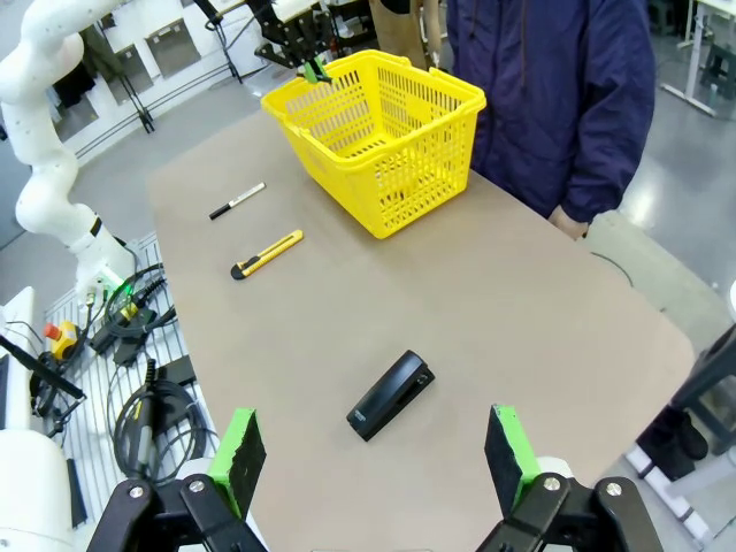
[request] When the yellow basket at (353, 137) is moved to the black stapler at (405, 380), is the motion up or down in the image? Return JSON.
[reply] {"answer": "down"}
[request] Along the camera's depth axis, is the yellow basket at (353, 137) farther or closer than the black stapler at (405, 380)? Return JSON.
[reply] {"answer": "farther"}
